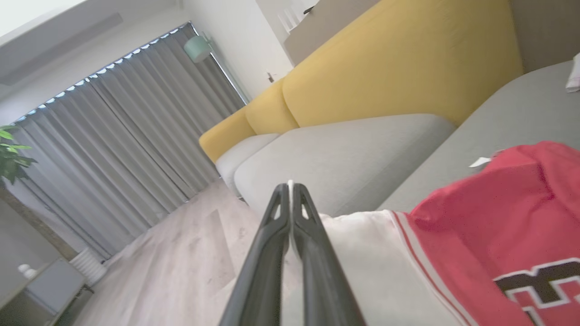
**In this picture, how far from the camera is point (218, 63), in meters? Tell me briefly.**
3.223 m, roughly.

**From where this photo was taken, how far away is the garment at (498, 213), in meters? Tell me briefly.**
0.204 m or so.

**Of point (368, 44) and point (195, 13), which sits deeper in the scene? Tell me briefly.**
Point (195, 13), I'd say.

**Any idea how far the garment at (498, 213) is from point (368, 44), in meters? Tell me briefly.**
About 0.692 m.

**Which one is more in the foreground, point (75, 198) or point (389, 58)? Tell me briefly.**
Point (389, 58) is closer.

